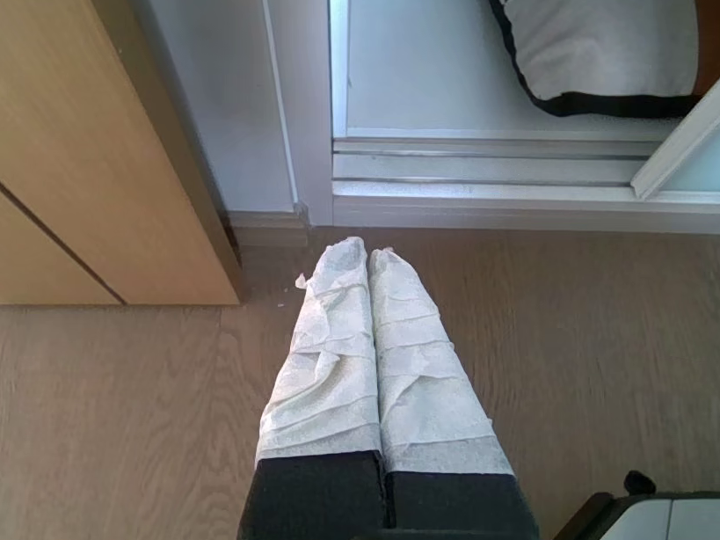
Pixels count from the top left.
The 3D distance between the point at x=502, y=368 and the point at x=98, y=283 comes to 522 mm.
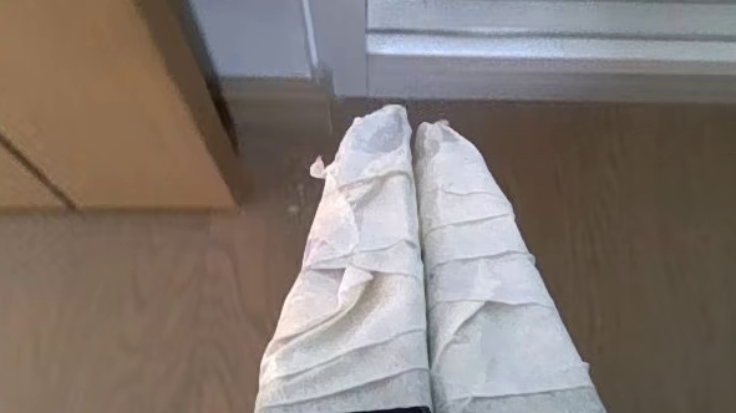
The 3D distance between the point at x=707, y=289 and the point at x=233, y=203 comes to 446 mm.
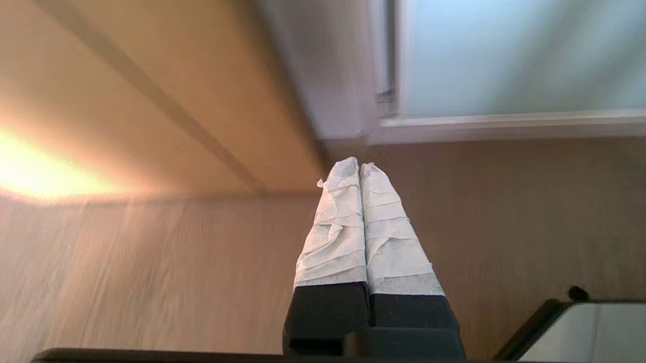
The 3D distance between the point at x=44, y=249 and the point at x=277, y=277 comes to 677 mm.
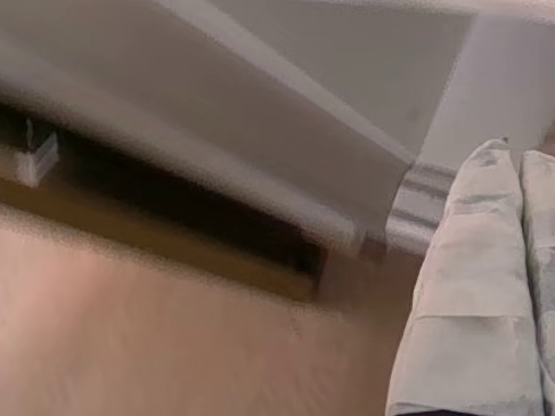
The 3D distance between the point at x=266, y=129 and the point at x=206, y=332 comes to 512 mm.
